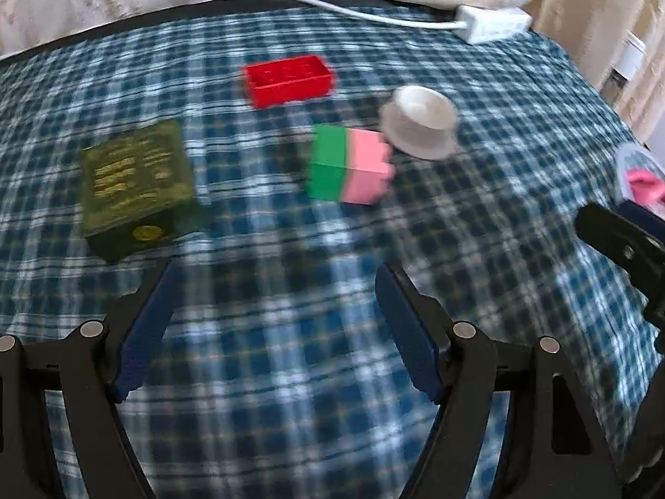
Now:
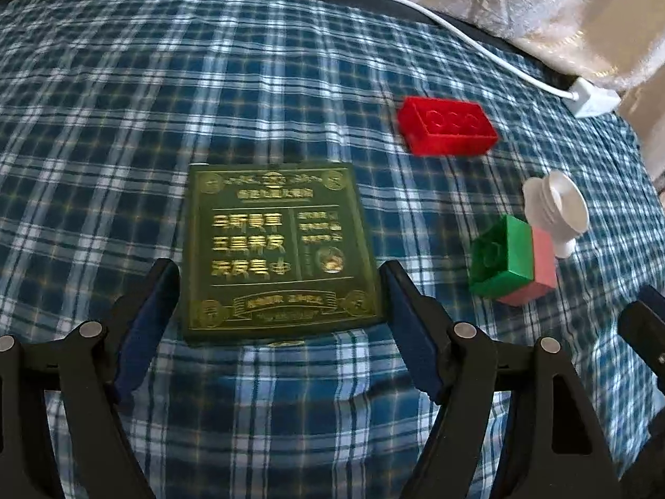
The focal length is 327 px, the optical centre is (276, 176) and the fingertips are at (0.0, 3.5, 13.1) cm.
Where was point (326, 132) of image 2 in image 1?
[185, 110]
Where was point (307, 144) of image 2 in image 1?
[169, 121]
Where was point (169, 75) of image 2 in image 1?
[85, 103]
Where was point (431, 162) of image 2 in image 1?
[275, 110]
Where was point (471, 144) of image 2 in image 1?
[308, 86]
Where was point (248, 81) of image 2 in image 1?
[136, 92]
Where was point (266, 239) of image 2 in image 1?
[124, 172]
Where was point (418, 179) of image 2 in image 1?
[261, 124]
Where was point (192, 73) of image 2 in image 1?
[100, 98]
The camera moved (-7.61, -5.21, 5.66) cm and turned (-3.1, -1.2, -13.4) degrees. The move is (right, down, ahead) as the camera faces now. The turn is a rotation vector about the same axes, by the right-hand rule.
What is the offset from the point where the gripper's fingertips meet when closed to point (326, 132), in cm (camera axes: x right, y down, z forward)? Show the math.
Same point in image 1: (185, 110)
Lens distortion: small
Without the rotation = (185, 110) rotated by (3.1, 1.2, 13.4) degrees = (211, 73)
Disparity in x = 211 − 326 = -115 px
Pixels from centre = 211 − 276 = -65 px
Depth = (focal length × move right − pixels from centre × move ahead) ÷ disparity = (327 × (-7.61) − (-65) × 5.66) ÷ (-115) = (-2488.47 − (-367.9)) ÷ (-115) = -2120.57 ÷ (-115) = 18.4 cm
Right of the camera = (x − centre x) × depth ÷ focal length = (326 − 276) × 18.4 ÷ 327 = 2.8 cm
Down from the camera = (y − centre y) × depth ÷ focal length = (132 − 176) × 18.4 ÷ 327 = -2.5 cm
From the fingertips = (right, down, depth) − fingertips = (2.8, -2.5, 18.4) − (0.0, 3.5, 13.1) = (2.8, -6.0, 5.3) cm
Is that point where the fingertips would close? no
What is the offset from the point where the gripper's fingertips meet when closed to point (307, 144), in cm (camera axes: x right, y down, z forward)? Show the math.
Same point in image 1: (169, 121)
Lens distortion: small
Without the rotation = (169, 121) rotated by (3.1, 1.2, 13.4) degrees = (193, 80)
Disparity in x = 193 − 307 = -114 px
Pixels from centre = 193 − 276 = -83 px
Depth = (focal length × move right − pixels from centre × move ahead) ÷ disparity = (327 × (-7.61) − (-83) × 5.66) ÷ (-114) = (-2488.47 − (-469.78)) ÷ (-114) = -2018.69 ÷ (-114) = 17.7 cm
Right of the camera = (x − centre x) × depth ÷ focal length = (307 − 276) × 17.7 ÷ 327 = 1.7 cm
Down from the camera = (y − centre y) × depth ÷ focal length = (144 − 176) × 17.7 ÷ 327 = -1.7 cm
From the fingertips = (right, down, depth) − fingertips = (1.7, -1.7, 17.7) − (0.0, 3.5, 13.1) = (1.7, -5.2, 4.6) cm
Is that point where the fingertips would close? no
